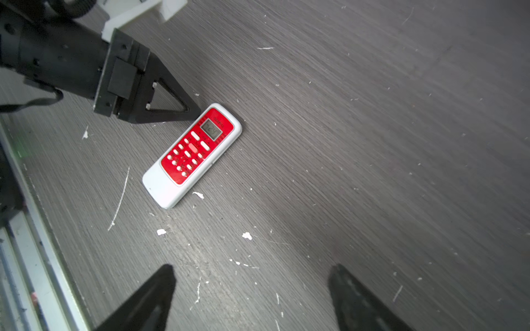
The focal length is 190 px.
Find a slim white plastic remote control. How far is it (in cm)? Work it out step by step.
Position in the image: (194, 153)
Edges: (152, 196), (230, 114)
Size in pixels = √((230 − 152)² + (196 − 114)²) = 113 px
Real size ≈ 13.3 cm
Distance from the camera = focal length × real size / size in pixels = 190 × 13.3 / 113 = 22.4 cm
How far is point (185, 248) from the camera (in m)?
0.214
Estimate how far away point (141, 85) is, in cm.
17.8
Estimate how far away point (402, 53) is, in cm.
23.5
